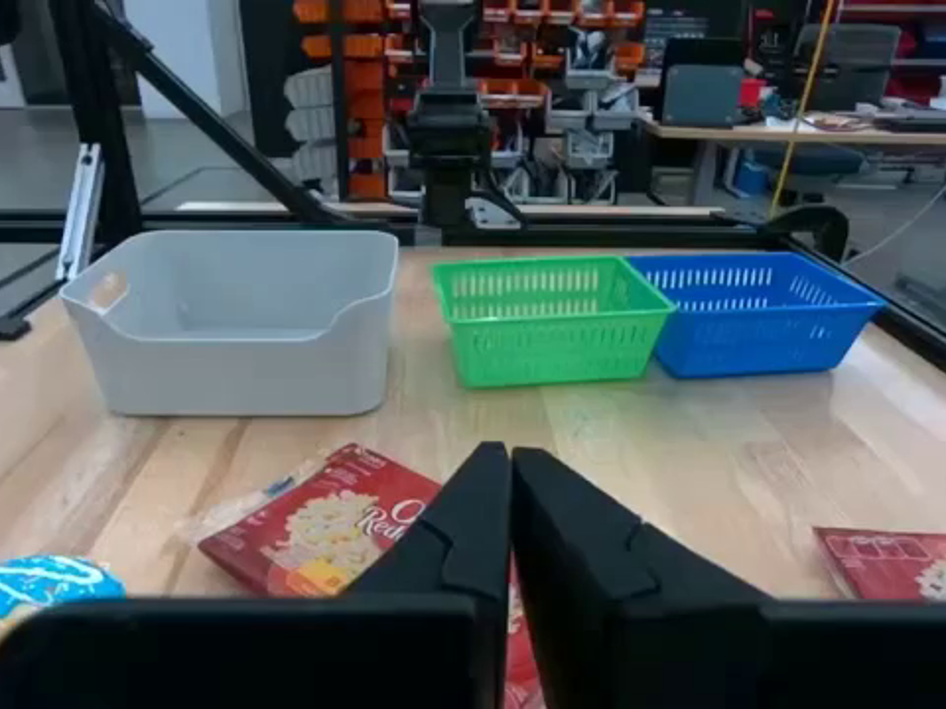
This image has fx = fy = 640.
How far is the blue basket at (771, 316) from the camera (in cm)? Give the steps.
Actual size: about 14.1 cm
Opposite edges: (670, 317), (873, 312)
Size in pixels = sqrt((873 - 670)^2 + (317 - 312)^2) = 203 px
Depth = focal length * actual size / size in pixels = 640 * 14.1 / 203 = 44.5 cm
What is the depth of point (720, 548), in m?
0.304
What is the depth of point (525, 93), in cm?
224.7
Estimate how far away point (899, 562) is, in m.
0.278
